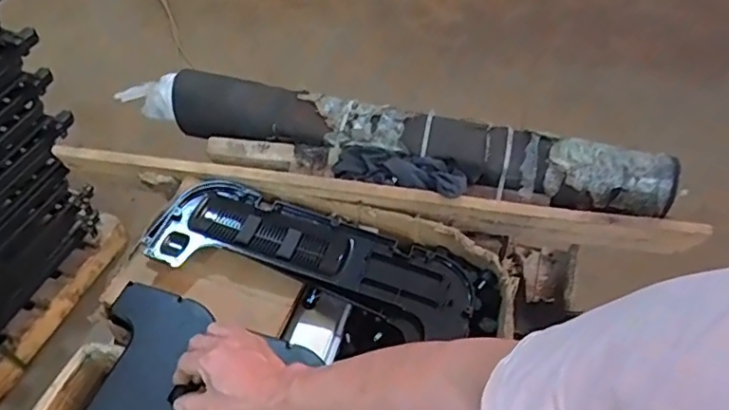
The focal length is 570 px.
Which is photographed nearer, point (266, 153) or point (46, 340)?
point (266, 153)

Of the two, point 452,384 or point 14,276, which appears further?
point 14,276

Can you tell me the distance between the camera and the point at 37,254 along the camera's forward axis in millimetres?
1701

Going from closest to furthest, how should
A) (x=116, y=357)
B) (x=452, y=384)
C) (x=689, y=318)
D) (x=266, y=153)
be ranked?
(x=689, y=318)
(x=452, y=384)
(x=116, y=357)
(x=266, y=153)

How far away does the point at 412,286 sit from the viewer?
876 mm

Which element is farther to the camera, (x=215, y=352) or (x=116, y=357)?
(x=116, y=357)

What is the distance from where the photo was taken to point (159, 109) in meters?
1.144

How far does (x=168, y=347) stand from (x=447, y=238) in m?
0.455

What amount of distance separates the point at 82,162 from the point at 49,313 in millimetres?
904

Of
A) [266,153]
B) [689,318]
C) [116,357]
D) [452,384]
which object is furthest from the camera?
[266,153]

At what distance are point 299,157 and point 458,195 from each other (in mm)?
312

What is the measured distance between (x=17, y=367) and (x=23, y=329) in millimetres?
112

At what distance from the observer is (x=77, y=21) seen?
1949 millimetres

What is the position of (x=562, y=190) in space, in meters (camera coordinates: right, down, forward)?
(0.334, -0.025, 0.968)

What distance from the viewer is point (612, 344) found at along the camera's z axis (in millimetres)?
308

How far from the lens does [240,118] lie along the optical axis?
111.2cm

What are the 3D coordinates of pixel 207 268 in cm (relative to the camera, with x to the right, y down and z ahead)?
(-24.2, 9.7, 88.3)

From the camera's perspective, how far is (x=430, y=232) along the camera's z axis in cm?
95.4

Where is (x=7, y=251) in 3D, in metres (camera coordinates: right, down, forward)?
(-1.022, 0.134, 1.641)

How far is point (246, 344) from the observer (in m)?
0.677

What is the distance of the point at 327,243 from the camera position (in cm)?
92.1

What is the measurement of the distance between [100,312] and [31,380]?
1.062 meters

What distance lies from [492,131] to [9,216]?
1.399m
